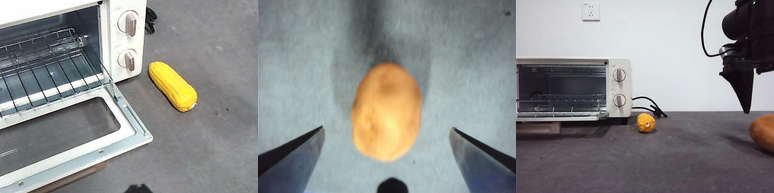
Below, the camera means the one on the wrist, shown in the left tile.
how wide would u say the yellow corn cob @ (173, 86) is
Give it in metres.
About 0.045 m

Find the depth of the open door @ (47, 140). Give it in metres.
About 0.558 m

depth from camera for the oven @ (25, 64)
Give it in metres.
About 0.618 m

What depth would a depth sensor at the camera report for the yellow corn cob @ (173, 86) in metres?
About 0.595 m

